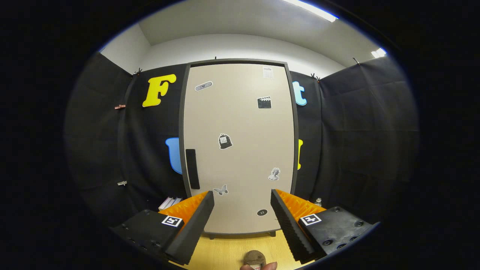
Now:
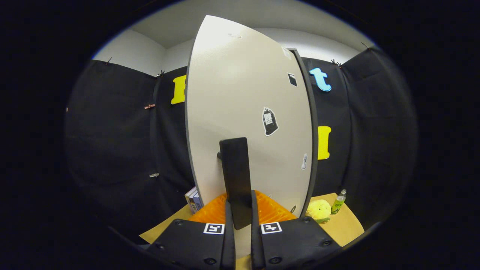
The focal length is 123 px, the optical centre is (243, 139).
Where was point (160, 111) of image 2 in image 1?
[130, 114]
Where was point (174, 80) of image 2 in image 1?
[150, 80]
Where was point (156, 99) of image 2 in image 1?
[127, 99]
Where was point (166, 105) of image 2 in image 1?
[137, 108]
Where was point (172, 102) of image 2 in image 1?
[144, 104]
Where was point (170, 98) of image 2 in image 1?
[141, 100]
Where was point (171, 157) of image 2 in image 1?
[139, 161]
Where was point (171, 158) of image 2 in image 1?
[139, 162]
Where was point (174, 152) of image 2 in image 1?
[141, 157]
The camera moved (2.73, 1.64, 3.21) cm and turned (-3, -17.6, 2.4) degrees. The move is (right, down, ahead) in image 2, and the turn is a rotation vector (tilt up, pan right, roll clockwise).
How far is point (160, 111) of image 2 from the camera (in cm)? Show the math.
In image 1: (130, 114)
Lens distortion: too large to triangulate
Depth ≈ 85.8 cm
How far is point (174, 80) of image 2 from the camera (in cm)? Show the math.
In image 1: (150, 80)
Lens distortion: too large to triangulate
Depth ≈ 86.4 cm
